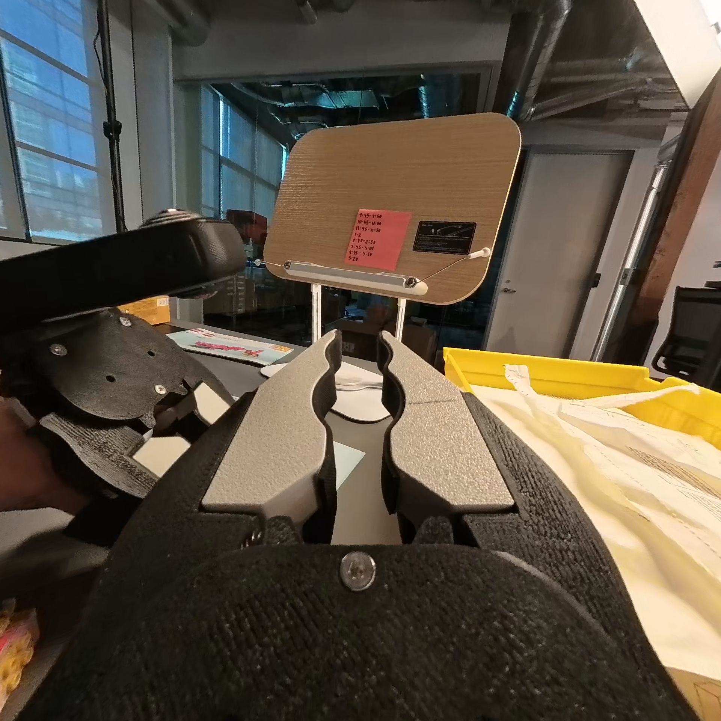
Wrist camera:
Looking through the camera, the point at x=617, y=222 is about 10 feet away.
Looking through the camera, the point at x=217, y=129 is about 13 feet away.
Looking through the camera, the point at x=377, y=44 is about 8 feet away.
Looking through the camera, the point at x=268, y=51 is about 8 feet away.
